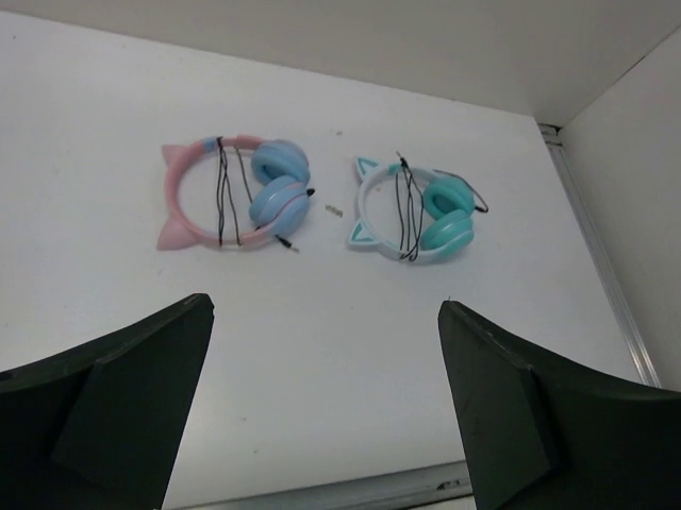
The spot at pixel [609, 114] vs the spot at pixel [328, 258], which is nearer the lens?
The spot at pixel [328, 258]
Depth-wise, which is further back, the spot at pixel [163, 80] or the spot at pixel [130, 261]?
The spot at pixel [163, 80]
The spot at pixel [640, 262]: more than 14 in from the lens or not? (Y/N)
Y
